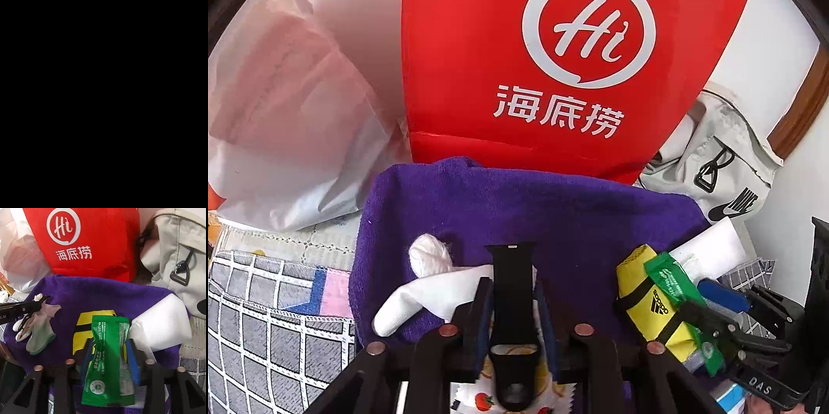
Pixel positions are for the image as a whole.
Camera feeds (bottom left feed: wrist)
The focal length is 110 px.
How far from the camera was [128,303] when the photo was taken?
193 millimetres

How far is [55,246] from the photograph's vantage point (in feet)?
0.615

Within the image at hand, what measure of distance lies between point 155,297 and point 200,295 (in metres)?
0.083

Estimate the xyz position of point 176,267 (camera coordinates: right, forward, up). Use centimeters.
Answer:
(11.5, 13.1, 7.1)

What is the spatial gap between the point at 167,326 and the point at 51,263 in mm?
293

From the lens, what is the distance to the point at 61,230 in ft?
0.488

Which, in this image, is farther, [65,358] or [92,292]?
[92,292]

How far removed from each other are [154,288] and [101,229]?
13.1 centimetres

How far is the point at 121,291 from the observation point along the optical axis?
7.63 inches

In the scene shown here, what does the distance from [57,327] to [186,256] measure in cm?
25.9

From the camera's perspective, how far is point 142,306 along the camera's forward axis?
0.587 feet

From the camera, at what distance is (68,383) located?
2.15 inches

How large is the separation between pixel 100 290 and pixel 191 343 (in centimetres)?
20.1

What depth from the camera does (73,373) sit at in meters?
0.069

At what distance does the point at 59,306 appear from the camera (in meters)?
0.220

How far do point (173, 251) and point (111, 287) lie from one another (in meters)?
0.131

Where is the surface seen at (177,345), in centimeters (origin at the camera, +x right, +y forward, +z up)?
(9.6, 11.0, -4.5)

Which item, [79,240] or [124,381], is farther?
[79,240]

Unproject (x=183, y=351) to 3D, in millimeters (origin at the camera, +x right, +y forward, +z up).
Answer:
(128, 128, -66)

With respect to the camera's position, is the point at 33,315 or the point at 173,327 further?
the point at 33,315

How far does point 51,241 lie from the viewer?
17.8 cm

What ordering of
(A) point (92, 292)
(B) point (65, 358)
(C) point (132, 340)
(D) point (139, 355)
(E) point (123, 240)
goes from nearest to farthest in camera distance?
(D) point (139, 355)
(C) point (132, 340)
(E) point (123, 240)
(B) point (65, 358)
(A) point (92, 292)

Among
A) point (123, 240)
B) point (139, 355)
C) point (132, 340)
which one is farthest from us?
point (123, 240)
